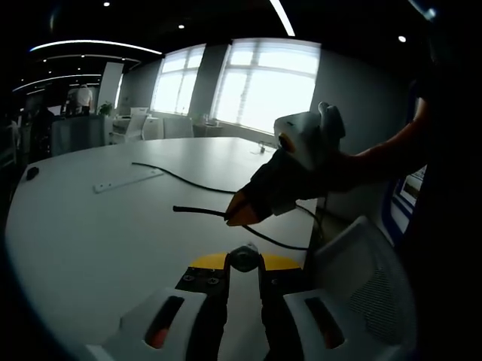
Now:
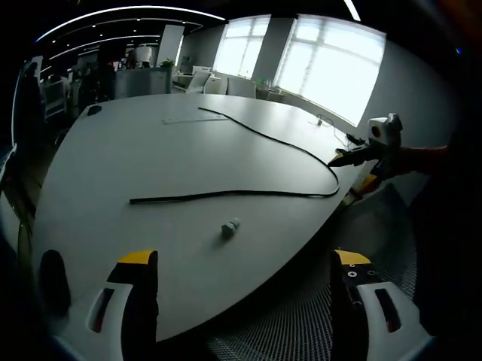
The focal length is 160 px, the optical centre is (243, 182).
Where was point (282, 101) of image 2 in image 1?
[221, 134]
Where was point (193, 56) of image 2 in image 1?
[131, 96]
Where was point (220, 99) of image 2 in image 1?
[157, 146]
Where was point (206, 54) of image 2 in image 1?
[144, 93]
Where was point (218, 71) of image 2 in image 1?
[155, 111]
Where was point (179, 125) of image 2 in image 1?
[112, 192]
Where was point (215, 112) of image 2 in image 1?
[150, 166]
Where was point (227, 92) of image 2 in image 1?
[164, 135]
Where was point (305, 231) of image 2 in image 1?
hidden
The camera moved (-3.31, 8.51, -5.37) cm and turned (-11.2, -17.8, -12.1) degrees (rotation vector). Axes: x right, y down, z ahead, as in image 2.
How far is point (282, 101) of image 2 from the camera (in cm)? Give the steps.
Same point in image 1: (221, 134)
Lens distortion: too large to triangulate
Depth ~ 267.8 cm
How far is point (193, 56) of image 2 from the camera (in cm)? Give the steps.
Same point in image 1: (131, 96)
Lens distortion: too large to triangulate
Depth ~ 486.2 cm
